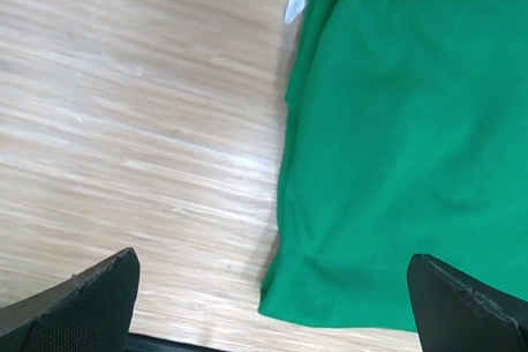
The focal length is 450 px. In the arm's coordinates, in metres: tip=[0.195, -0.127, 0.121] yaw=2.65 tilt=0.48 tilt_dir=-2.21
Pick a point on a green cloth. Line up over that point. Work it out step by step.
Green cloth: at (472, 95)
Going straight down, the gripper lands at: (262, 161)
Gap right in the picture ≈ 0.109 m
Gap up in the picture ≈ 0.038 m
Picture right, in the arm's axes = (cos(yaw), sin(yaw)) = (cos(2.65), sin(2.65)) = (-0.882, 0.472)
Picture up, in the arm's axes = (-sin(yaw), cos(yaw)) = (-0.472, -0.882)
Move = gap right × picture right + gap up × picture up = 0.109 × (-0.882, 0.472) + 0.038 × (-0.472, -0.882) = (-0.114, 0.018) m
Target = tip + move = (0.195, -0.127) + (-0.114, 0.018) = (0.081, -0.109) m
Length of the move = √((-0.114)² + 0.018²) = 0.115 m
Already lined up (within 0.02 m)? 0.115 ≥ 0.02, so no
